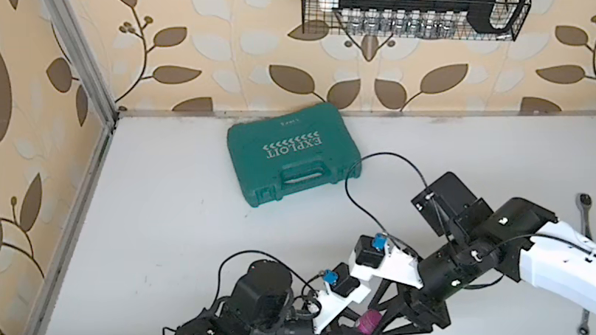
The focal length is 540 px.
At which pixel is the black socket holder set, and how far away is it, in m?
(404, 4), 0.851 m
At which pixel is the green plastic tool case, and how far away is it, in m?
(286, 153), 1.096 m
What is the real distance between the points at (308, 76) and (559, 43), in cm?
53.0
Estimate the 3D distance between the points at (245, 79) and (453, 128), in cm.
47.6
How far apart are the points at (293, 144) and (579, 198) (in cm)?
57.6
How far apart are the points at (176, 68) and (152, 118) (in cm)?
14.2
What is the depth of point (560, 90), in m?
1.209
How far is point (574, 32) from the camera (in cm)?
109.2
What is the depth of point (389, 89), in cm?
121.9
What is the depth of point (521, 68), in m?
1.171
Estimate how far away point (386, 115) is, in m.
1.252
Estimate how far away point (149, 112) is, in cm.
126.6
